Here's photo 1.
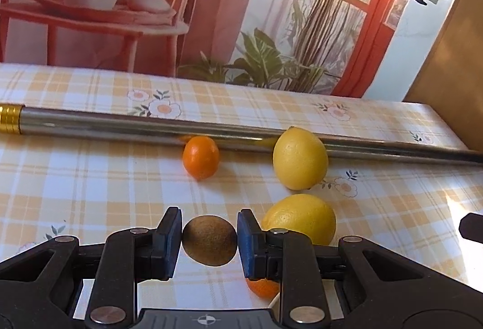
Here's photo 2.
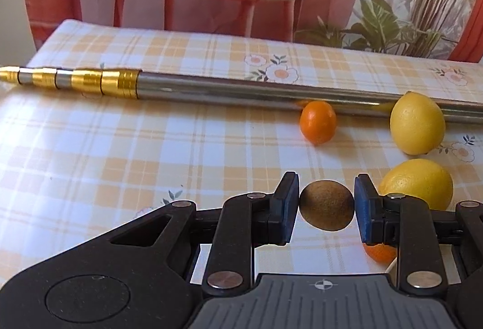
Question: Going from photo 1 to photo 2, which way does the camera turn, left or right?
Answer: Left.

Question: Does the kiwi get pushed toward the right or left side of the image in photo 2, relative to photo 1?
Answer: Right.

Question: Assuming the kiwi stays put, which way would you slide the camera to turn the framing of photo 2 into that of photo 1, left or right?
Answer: Right.

